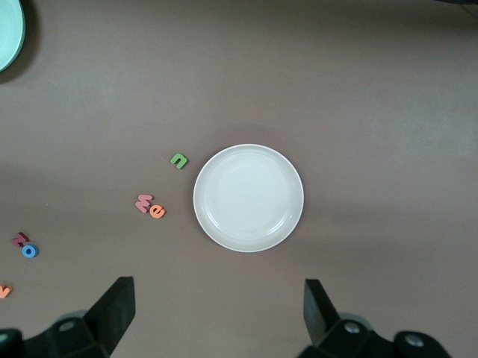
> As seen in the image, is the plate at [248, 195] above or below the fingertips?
above
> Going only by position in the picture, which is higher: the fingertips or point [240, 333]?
the fingertips
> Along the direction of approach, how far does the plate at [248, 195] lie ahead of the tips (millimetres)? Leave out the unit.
374
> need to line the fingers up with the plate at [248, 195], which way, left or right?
right
